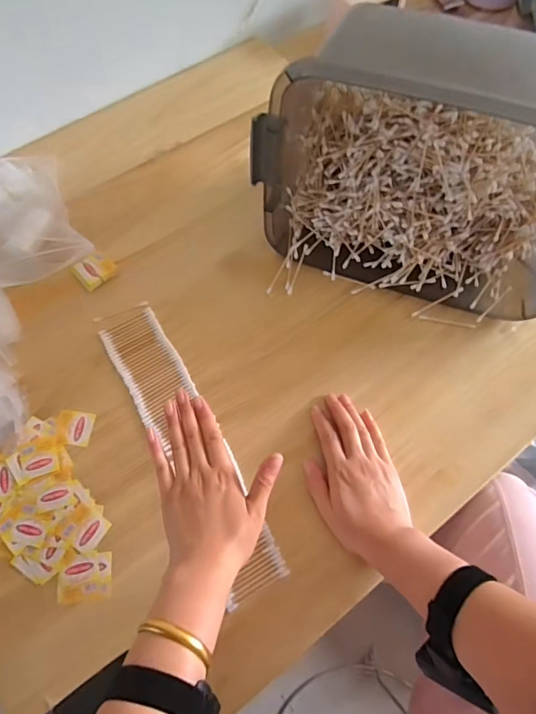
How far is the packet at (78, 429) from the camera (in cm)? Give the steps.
Endpoints: (56, 419), (95, 419)
Real size ≈ 4.5 cm
Apparent size = 95 - 56 = 39 px
Focal length ≈ 440 px
Distance = focal length · real size / apparent size = 440 · 4.5 / 39 = 50.8 cm
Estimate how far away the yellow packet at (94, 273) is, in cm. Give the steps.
Endpoints: (79, 282), (111, 260)
Real size ≈ 5.1 cm
Apparent size = √((111 - 79)² + (282 - 260)²) = 39 px
Distance = focal length · real size / apparent size = 440 · 5.1 / 39 = 57.5 cm
